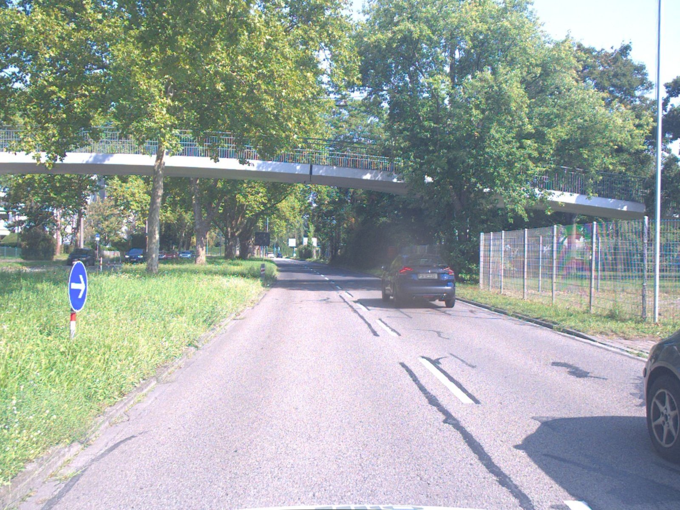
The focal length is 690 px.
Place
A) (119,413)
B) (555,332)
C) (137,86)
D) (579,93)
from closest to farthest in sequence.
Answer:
(119,413), (555,332), (137,86), (579,93)

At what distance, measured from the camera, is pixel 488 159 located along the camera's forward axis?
88.3 ft

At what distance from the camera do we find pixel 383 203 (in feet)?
169

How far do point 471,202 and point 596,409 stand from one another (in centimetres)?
2265

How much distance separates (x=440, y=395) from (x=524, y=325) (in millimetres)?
8062

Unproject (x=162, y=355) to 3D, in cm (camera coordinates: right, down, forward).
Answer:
(-234, 126, 904)

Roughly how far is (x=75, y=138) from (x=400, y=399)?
22.0 m

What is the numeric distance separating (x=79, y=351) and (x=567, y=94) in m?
24.1

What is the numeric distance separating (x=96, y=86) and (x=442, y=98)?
1254cm

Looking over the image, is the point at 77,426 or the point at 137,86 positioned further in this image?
the point at 137,86

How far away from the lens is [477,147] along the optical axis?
27584mm

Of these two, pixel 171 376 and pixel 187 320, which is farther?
pixel 187 320

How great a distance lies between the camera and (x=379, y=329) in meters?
14.4

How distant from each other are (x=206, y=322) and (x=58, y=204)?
64799 mm

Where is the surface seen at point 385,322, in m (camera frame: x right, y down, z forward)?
(1.03, 1.46, 15.65)

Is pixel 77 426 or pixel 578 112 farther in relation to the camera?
pixel 578 112

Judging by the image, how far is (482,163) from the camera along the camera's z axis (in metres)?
27.1

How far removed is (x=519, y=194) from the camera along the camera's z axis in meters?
27.2

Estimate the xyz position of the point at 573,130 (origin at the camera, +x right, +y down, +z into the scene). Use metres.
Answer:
(9.20, -4.68, 27.13)

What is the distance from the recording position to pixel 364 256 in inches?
2336

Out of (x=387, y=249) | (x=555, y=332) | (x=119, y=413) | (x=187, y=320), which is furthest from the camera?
(x=387, y=249)

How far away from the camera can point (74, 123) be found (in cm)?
2219

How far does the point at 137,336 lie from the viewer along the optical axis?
940cm
